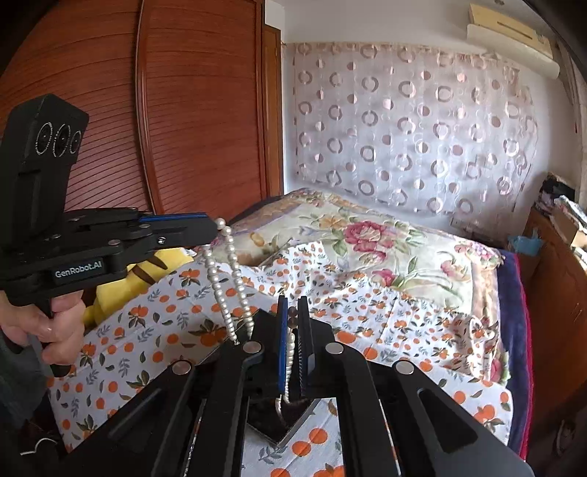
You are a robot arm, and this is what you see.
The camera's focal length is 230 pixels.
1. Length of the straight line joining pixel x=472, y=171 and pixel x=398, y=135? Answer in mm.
Somewhere around 706mm.
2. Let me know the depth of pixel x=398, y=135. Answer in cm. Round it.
157cm or so.
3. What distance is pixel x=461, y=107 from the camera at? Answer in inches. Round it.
Somewhere near 44in.
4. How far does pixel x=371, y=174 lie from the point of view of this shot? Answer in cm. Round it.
It's 188cm away.
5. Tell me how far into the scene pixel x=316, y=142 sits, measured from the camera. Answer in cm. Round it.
About 201cm from the camera.
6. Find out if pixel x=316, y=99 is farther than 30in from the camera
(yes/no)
yes
